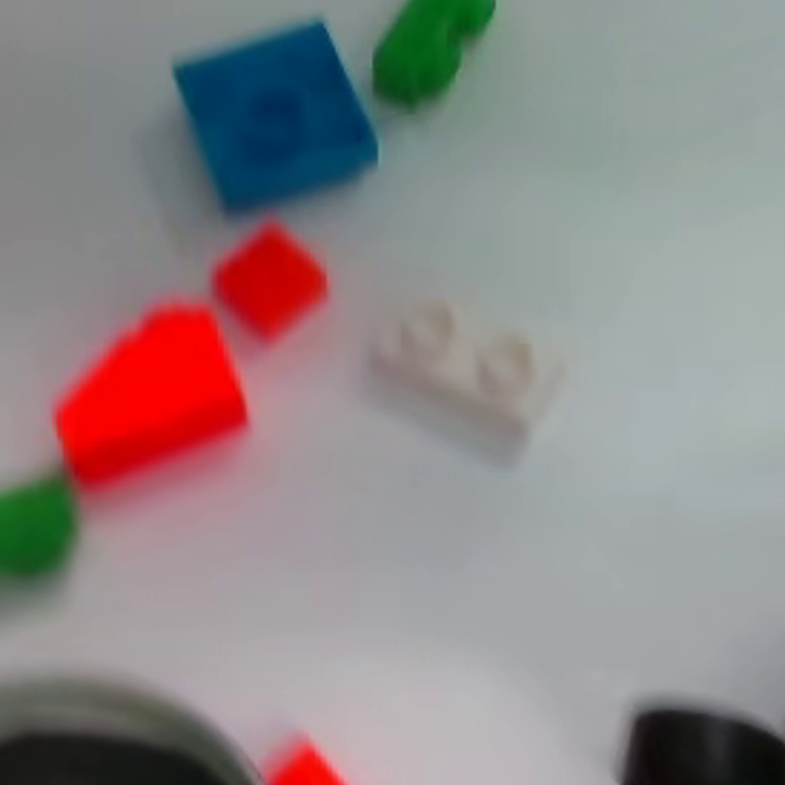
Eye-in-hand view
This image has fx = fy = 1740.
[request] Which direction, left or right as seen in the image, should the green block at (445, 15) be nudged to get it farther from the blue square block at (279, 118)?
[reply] Right.
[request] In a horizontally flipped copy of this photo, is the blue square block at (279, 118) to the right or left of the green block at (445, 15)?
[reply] Right.
